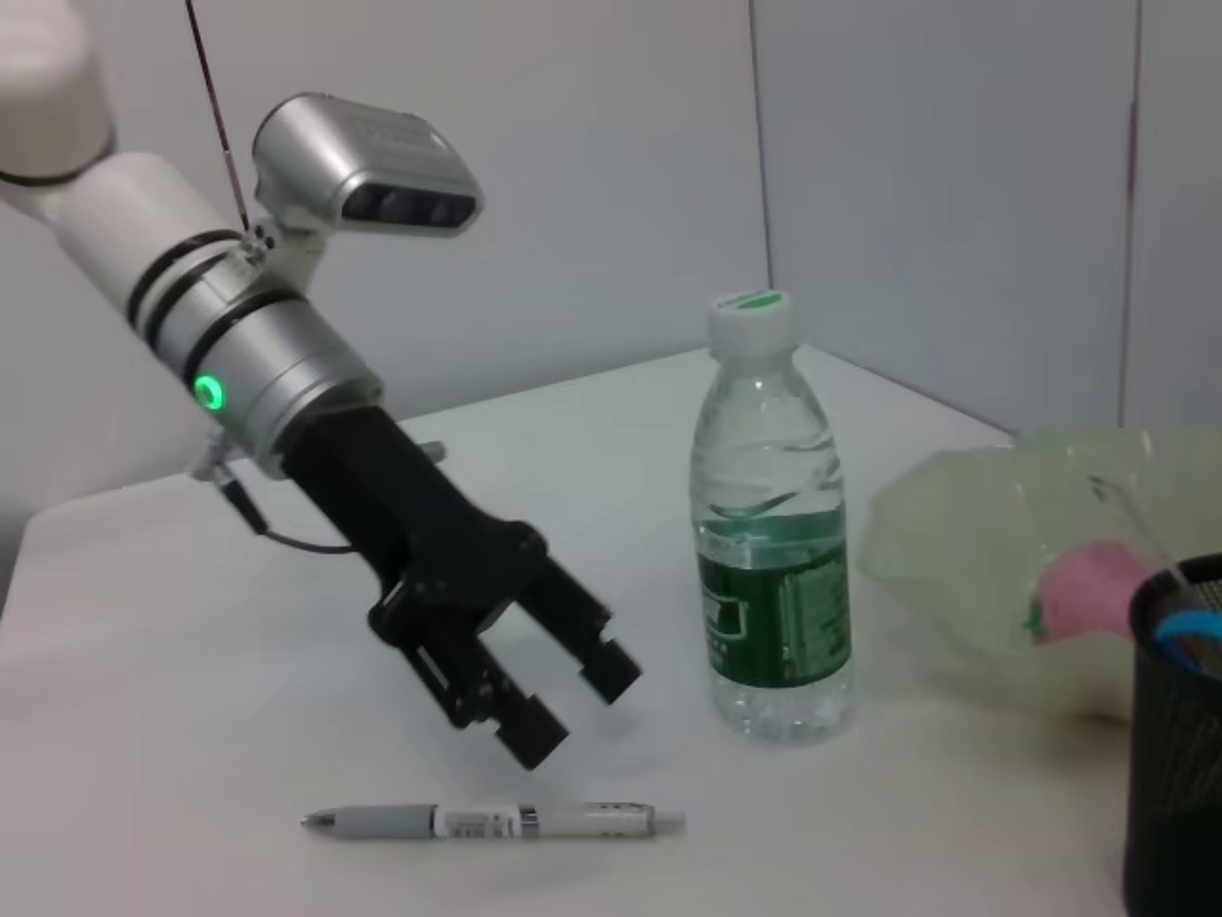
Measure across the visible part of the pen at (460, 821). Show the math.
Actual size ≈ 14.9 cm
Edge pixels: (302, 823), (684, 820)
Size in the image = √((684 − 302)² + (823 − 820)²) = 382 px
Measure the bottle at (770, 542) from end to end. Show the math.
Actual size ≈ 17.9 cm
Edge pixels: (748, 292), (789, 740)
Size in the image = √((789 − 748)² + (740 − 292)²) = 450 px
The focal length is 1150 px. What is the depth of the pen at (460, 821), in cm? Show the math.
Distance = focal length × actual size ÷ size in the image = 1150 × 14.9 ÷ 382 = 44.9 cm
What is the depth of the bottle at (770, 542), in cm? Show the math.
Distance = focal length × actual size ÷ size in the image = 1150 × 17.9 ÷ 450 = 45.7 cm
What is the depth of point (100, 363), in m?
0.807
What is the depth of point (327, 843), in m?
0.446
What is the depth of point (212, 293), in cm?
42.7
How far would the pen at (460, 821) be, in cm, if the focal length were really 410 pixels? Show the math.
Distance = focal length × actual size ÷ size in the image = 410 × 14.9 ÷ 382 = 16.0 cm
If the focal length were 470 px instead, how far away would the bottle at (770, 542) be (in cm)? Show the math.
Distance = focal length × actual size ÷ size in the image = 470 × 17.9 ÷ 450 = 18.7 cm
